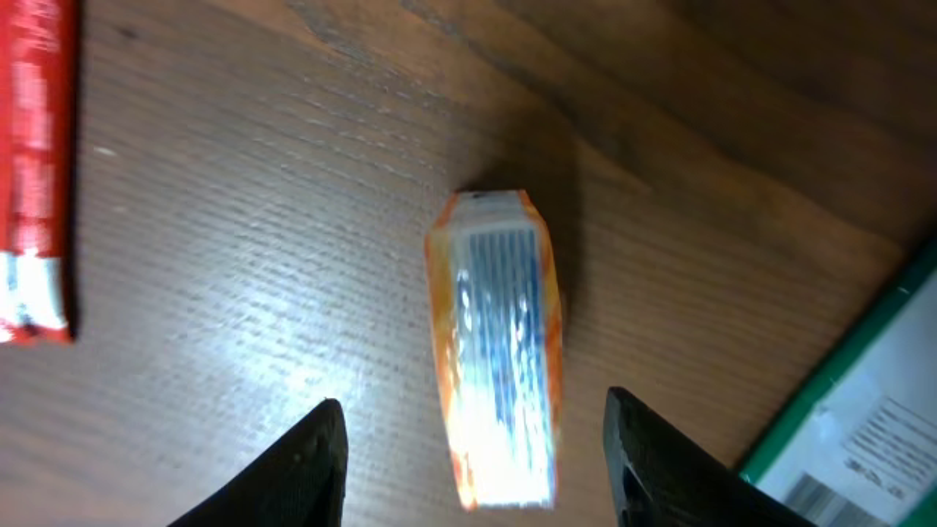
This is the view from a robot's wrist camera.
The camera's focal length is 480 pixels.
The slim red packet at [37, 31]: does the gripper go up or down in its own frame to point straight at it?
up

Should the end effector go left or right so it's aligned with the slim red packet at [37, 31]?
left

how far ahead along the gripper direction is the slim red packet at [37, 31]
68 mm

